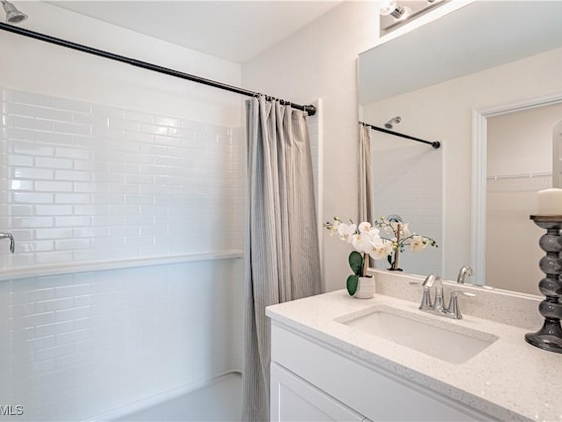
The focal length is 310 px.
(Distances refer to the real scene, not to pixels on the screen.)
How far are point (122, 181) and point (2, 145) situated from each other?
1.90ft

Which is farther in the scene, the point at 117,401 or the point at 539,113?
the point at 117,401

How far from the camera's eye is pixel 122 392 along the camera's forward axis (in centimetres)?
187

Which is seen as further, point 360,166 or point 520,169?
point 360,166

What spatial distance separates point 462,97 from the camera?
1.24 m

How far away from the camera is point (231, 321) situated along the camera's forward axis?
2.35 metres

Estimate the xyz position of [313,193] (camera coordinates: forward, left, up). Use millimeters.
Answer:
(1753, -181, 99)

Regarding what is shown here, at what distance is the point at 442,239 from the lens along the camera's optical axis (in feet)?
4.29

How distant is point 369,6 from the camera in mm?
1517

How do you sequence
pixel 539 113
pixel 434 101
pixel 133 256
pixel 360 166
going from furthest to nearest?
pixel 133 256 > pixel 360 166 > pixel 434 101 > pixel 539 113

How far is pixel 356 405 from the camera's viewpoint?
925 millimetres

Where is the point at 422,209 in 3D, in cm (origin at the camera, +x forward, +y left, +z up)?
(138, -63, 1)

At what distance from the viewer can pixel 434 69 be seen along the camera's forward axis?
133 cm

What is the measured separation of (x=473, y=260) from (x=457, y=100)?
639mm

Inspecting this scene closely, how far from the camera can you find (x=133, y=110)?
1907mm

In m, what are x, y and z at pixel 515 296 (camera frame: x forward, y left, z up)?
(1.09, -0.81, -0.30)

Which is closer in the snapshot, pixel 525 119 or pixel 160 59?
pixel 525 119

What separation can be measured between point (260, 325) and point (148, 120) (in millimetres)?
1459

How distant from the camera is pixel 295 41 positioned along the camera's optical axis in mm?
1931

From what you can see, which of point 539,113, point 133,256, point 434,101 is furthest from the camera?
point 133,256

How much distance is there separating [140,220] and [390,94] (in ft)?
5.32

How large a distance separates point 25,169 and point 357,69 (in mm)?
1807

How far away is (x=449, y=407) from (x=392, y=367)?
146 millimetres
